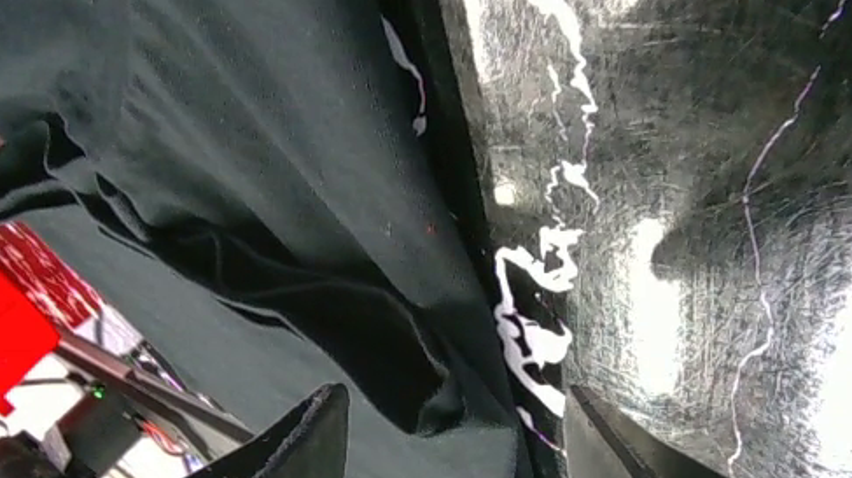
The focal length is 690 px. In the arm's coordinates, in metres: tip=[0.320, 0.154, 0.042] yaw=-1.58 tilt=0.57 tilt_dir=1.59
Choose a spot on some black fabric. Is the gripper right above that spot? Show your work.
Black fabric: pixel (168, 46)
Spot straight below the gripper: (534, 290)
Error right in the image ≈ -0.088 m
Error up in the image ≈ 0.047 m
Image right, in the arm's axes = (cos(yaw), sin(yaw)) = (cos(-1.58), sin(-1.58)) = (-0.009, -1.000)
Image up, in the arm's axes = (-sin(yaw), cos(yaw)) = (1.000, -0.009)
Move = error right × image right + error up × image up = -0.088 × (-0.009, -1.000) + 0.047 × (1.000, -0.009) = (0.048, 0.088) m
Goal = tip + move = (0.320, 0.154) + (0.048, 0.088) = (0.368, 0.242) m
Length of the move = √(0.048² + 0.088²) = 0.100 m
Lined up (within 0.02 m)? 0.100 ≥ 0.02, so no
